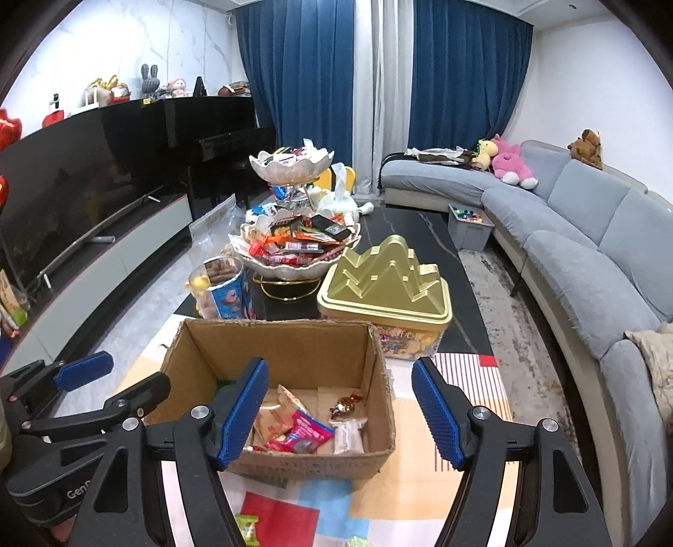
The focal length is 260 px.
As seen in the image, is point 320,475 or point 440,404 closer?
point 440,404

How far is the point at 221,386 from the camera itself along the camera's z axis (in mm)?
350

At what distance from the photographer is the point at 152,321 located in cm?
104.2

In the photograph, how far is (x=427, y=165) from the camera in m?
1.686

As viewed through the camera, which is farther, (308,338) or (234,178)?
(234,178)

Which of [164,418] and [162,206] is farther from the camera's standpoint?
[162,206]

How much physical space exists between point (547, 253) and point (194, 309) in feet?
4.030

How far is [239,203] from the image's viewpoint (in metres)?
2.214

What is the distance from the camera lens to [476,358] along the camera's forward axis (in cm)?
41.5

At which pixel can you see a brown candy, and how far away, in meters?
(345, 405), 0.326 meters

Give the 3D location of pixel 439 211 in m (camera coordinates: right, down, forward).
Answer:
(0.722, -0.573, 1.736)

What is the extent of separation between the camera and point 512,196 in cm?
131.6

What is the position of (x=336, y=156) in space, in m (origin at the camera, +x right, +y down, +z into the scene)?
(-0.035, -1.297, 2.299)

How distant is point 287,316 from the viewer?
51.1 centimetres

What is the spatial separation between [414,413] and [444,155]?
2041 millimetres

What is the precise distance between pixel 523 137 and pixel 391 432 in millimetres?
3047

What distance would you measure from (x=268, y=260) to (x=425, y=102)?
2423 mm

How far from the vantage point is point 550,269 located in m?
0.770
